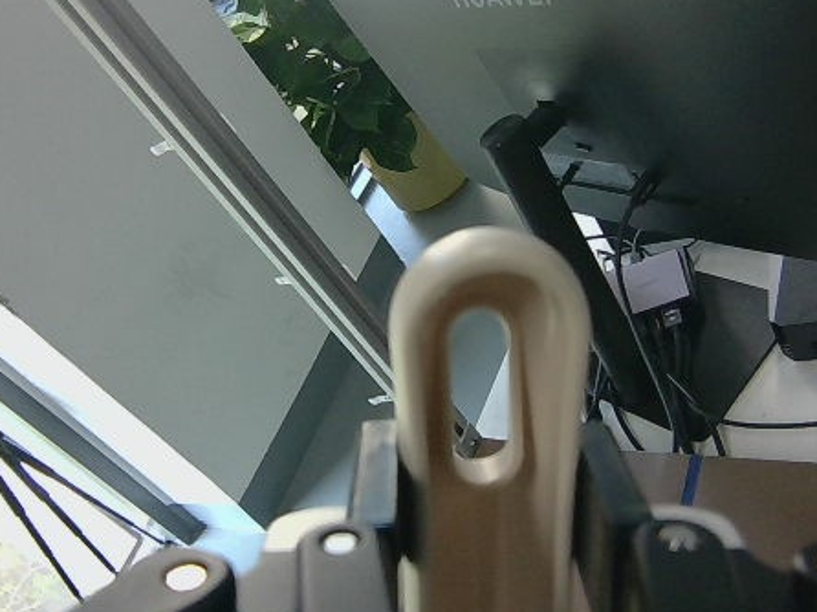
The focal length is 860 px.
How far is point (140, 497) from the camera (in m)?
1.952
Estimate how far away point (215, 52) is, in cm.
188.6
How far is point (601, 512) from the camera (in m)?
0.126
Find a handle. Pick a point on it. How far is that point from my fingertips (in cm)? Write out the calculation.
Where the fingertips would meet: pixel (487, 462), depth ≈ 15.9 cm
Handle: pixel (488, 567), depth ≈ 15.3 cm
Forward = object depth - fingertip depth = 15.3 - 15.9 = -0.6 cm
Right of the fingertips ≈ 0.0 cm
Down from the fingertips ≈ 1.7 cm
Straight-line distance = √(forward² + right² + down²) = √((-0.6)² + 0.0² + 1.7²) = 1.8 cm
